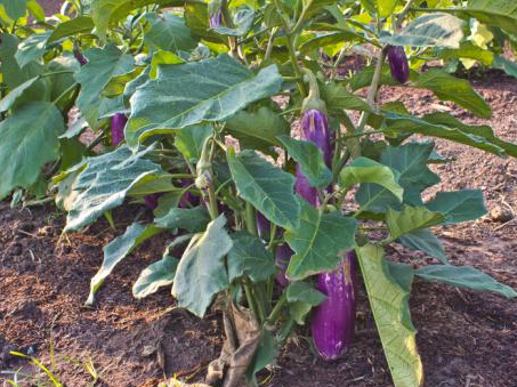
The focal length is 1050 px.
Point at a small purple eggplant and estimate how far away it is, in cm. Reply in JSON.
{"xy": [336, 311], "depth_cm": 145.6}
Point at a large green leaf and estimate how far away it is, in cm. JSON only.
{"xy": [198, 95], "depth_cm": 123.9}
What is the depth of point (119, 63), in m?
1.67
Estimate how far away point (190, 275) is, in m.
1.33
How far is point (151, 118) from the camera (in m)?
1.20
